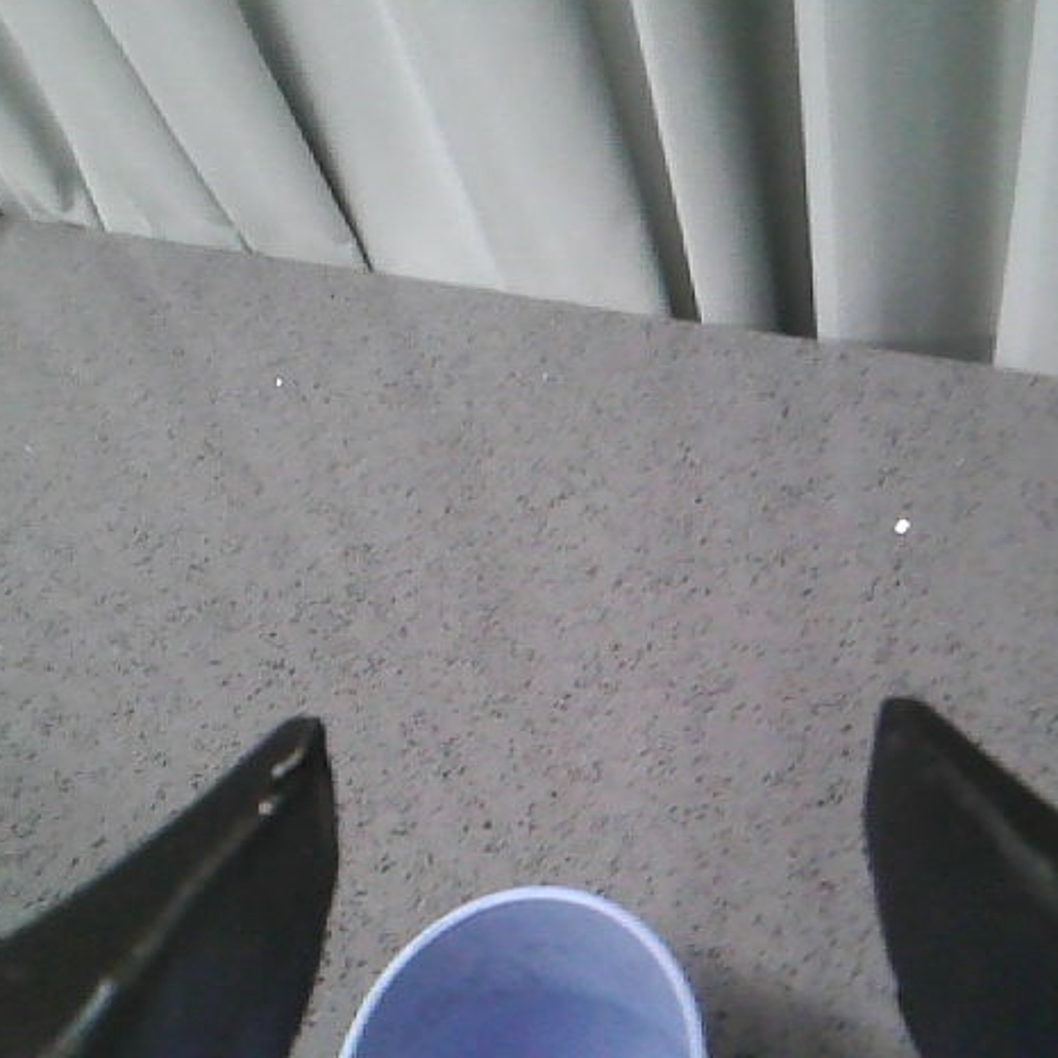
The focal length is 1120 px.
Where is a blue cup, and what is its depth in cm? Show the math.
Pixel: (530, 972)
Endpoints: (384, 972), (682, 972)
Apparent span = 682 - 384 = 298 px
Physical span: about 6.5 cm
Distance from the camera = focal length * physical span / apparent span = 1120 * 6.5 / 298 = 24.4 cm
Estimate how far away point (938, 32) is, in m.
0.44
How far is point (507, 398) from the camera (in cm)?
55.1
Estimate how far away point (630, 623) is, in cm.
43.6
